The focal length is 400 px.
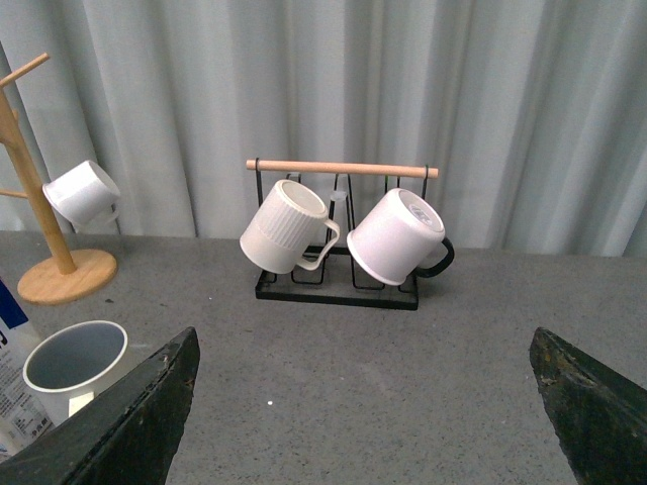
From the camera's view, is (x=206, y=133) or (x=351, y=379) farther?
(x=206, y=133)

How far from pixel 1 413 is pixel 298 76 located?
523 mm

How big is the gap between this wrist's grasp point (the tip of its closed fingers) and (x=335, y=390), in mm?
353

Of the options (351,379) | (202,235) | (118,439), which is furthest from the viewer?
(202,235)

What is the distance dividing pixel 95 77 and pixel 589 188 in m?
0.77

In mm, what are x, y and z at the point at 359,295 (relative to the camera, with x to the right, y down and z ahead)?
(49, 67, 563)

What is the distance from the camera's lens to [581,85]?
560mm

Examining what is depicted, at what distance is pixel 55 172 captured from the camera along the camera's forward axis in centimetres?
63.7

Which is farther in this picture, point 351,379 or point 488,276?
point 488,276

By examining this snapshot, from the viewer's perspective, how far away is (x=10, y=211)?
0.71m

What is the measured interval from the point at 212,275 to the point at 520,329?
0.44m

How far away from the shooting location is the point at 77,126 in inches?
24.22

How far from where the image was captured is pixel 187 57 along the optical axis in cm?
57.0

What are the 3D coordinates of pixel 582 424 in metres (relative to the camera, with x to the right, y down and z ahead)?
(0.053, 0.036, 0.081)

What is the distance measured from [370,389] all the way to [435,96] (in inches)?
16.29

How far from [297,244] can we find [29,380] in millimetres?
292

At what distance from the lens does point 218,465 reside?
0.36 metres

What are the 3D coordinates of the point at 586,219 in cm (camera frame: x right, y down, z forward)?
(43.7, -4.6, 66.4)

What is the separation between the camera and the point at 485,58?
563 mm

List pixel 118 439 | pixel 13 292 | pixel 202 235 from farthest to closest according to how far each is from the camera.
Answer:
pixel 202 235
pixel 13 292
pixel 118 439

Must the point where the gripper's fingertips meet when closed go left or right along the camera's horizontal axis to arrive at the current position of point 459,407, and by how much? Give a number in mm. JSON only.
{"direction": "right", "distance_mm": 130}

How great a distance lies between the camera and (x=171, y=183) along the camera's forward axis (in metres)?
0.66

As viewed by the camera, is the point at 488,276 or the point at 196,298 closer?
the point at 196,298

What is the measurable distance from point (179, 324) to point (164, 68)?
365 millimetres

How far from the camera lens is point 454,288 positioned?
586 mm

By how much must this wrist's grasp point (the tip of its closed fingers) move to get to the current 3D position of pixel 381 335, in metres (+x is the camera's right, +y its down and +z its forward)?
(0.063, 0.087, 0.400)

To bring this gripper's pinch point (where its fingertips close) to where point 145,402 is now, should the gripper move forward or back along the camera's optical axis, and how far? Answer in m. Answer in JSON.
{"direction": "back", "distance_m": 0.027}
